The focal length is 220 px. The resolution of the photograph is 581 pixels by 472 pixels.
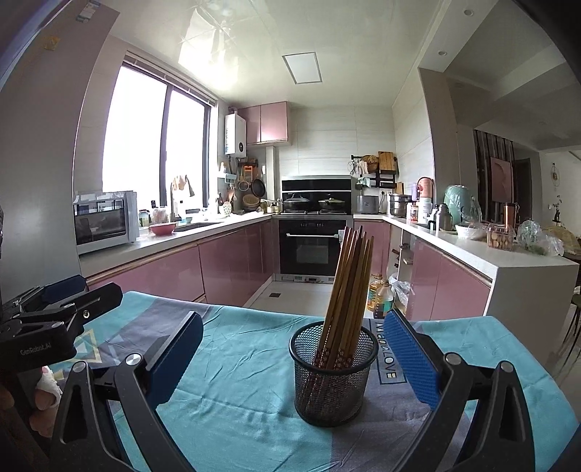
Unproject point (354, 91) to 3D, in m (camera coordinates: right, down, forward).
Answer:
(0.714, -1.822, 1.998)

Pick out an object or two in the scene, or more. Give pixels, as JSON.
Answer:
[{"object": "black wire-mesh holder", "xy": [334, 374]}]

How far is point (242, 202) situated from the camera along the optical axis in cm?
275.9

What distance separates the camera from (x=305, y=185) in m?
2.678

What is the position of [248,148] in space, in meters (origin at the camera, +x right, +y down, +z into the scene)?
(-0.568, -1.353, 2.689)

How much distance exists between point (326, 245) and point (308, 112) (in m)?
1.789

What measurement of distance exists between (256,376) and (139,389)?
249 millimetres

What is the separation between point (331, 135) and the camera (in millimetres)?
2566

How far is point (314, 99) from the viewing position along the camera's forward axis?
7.439 feet

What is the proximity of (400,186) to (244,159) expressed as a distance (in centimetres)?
198.1

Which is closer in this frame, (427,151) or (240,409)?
(240,409)

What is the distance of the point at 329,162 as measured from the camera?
8.703 feet

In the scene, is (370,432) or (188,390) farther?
(188,390)

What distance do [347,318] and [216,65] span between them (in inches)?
87.59

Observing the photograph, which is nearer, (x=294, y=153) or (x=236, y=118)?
(x=236, y=118)

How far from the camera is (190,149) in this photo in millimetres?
1952

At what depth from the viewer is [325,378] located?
0.551ft

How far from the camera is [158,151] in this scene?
1.501 metres
